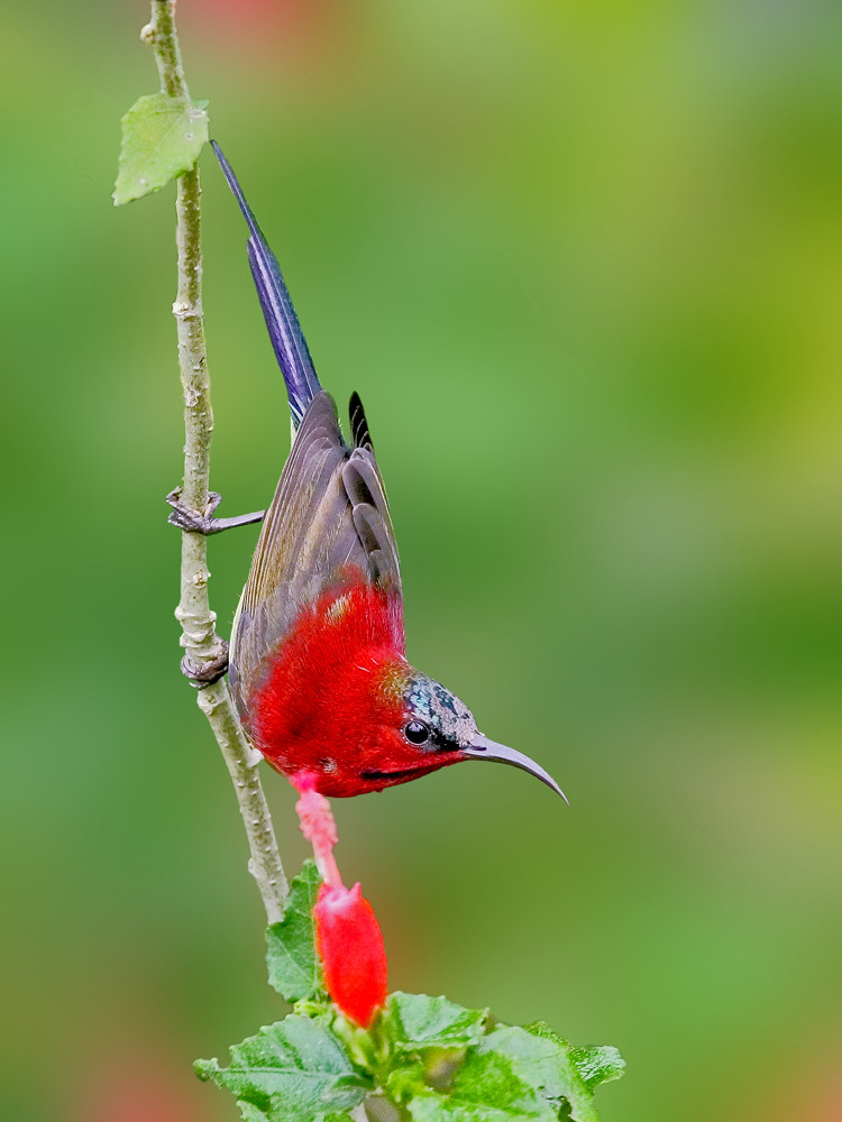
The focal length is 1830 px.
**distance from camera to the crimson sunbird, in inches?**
10.8

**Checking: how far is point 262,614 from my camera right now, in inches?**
10.8

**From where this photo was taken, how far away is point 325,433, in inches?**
10.8

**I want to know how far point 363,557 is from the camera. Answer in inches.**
10.9

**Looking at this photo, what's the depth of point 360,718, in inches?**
10.2

